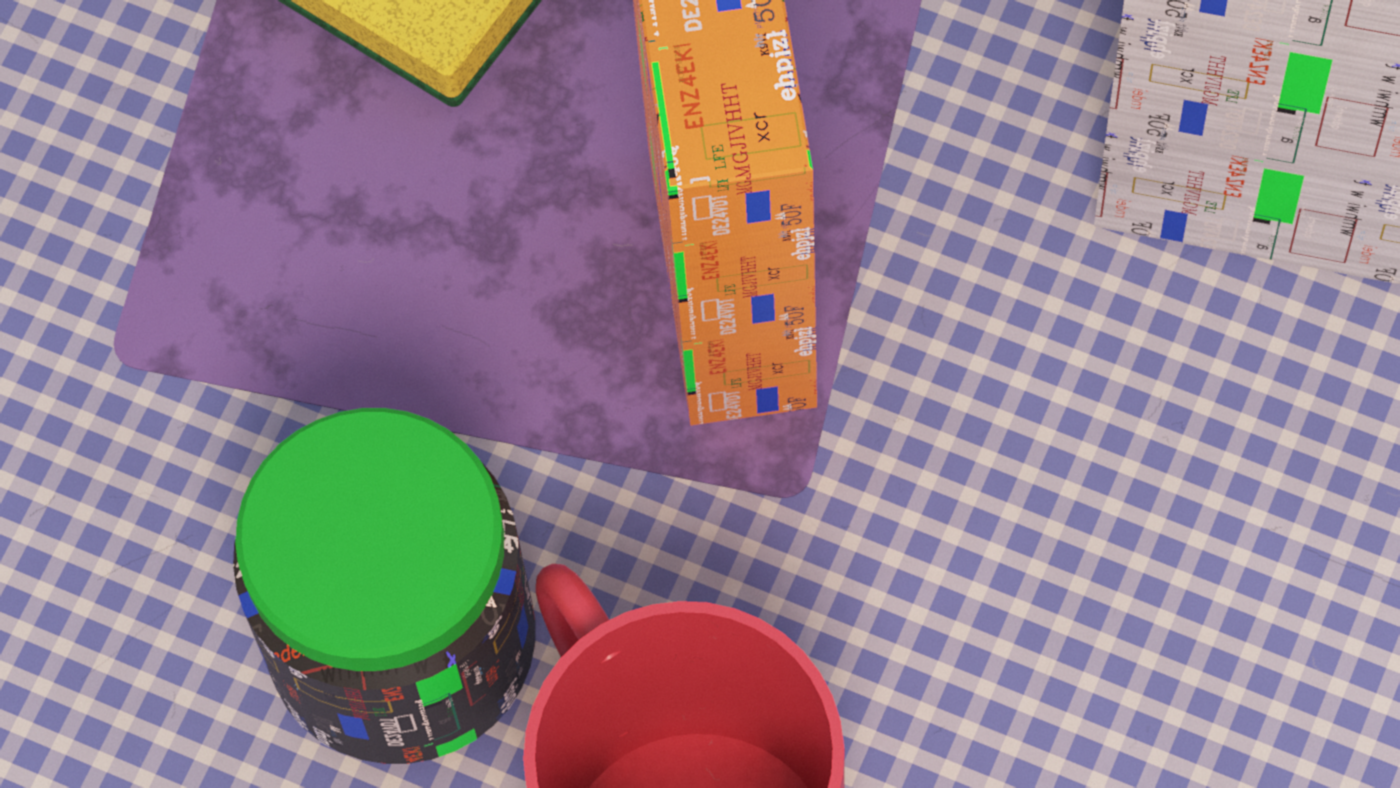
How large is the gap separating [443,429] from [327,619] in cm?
6.3

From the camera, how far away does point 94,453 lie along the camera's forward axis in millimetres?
1235

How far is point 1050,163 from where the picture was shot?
4.136 ft

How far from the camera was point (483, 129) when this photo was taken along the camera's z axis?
50.02 inches

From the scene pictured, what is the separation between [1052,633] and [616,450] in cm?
14.2

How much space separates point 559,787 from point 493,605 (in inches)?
2.25

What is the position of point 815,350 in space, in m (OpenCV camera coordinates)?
(0.034, -0.013, 1.190)

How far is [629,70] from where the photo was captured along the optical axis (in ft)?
4.19

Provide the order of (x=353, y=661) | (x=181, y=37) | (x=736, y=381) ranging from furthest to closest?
(x=181, y=37) > (x=736, y=381) > (x=353, y=661)

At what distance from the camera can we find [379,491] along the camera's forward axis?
44.26 inches

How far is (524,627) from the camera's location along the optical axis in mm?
1171

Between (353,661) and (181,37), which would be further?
(181,37)

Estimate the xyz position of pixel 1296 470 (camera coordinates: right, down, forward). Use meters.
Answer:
(0.178, 0.023, 1.220)

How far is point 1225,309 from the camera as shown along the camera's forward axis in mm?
1240

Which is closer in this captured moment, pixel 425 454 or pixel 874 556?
pixel 425 454

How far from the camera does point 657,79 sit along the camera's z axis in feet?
3.56

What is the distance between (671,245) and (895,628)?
149 millimetres

